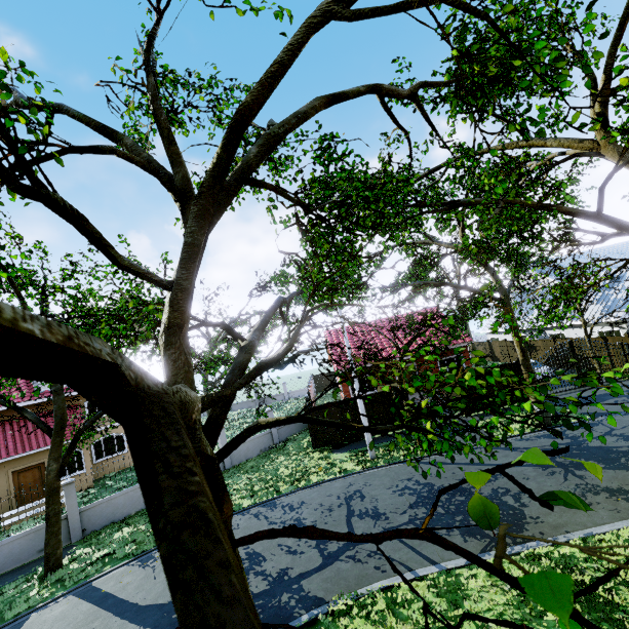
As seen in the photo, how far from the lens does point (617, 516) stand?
8.37m

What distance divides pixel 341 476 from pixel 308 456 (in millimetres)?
4159

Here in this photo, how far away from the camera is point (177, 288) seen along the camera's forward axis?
451 cm

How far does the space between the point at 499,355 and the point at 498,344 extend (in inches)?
49.0

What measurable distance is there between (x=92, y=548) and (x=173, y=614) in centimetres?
675

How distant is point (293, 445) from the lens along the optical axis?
67.0 feet

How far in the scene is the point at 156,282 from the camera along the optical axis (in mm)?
4755

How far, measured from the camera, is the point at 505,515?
939 centimetres

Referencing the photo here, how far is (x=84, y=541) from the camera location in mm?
13734

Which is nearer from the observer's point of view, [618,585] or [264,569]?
[618,585]

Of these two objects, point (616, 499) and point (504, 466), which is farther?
point (616, 499)

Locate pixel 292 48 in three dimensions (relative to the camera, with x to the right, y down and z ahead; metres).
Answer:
(-0.26, -3.13, 3.93)

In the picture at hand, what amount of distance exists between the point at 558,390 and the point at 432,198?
46.3 feet

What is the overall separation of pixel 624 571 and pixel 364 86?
1115cm

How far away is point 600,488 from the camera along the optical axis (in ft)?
31.6

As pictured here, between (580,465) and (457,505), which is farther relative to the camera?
(580,465)

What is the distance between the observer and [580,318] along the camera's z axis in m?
22.6

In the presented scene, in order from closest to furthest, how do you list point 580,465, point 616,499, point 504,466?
point 504,466 → point 616,499 → point 580,465

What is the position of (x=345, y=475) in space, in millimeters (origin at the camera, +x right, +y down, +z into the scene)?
(1388, 7319, 14734)

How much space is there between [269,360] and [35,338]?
420 centimetres

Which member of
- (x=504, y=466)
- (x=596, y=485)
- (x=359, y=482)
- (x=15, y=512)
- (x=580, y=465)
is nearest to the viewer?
(x=504, y=466)

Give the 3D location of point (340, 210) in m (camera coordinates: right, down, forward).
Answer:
(0.55, -2.22, 7.12)

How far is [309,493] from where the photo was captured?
45.3 ft
